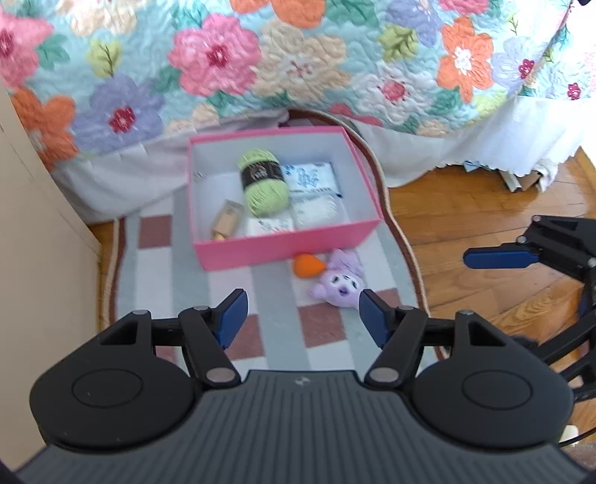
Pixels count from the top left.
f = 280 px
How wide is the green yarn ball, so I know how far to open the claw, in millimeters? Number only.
74
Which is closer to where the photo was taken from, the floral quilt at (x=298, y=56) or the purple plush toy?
floral quilt
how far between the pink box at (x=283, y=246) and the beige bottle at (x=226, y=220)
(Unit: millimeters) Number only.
115
